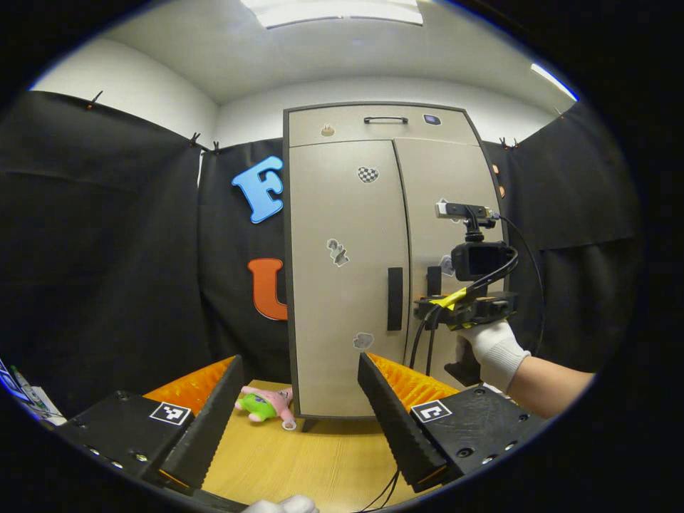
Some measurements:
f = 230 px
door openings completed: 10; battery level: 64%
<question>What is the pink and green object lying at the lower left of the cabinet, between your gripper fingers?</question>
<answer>A soft toy</answer>
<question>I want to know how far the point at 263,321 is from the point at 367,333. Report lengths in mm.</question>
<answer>608 millimetres</answer>
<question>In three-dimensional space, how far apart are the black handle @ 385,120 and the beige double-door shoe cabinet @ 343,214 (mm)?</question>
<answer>320 millimetres</answer>
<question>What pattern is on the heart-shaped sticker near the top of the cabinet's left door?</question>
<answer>Black and white checkered</answer>
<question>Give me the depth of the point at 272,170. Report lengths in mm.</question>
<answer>962 millimetres</answer>
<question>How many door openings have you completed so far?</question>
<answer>I have completed 10 door openings.</answer>
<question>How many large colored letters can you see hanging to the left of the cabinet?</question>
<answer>Two</answer>
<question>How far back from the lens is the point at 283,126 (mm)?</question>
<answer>506 millimetres</answer>
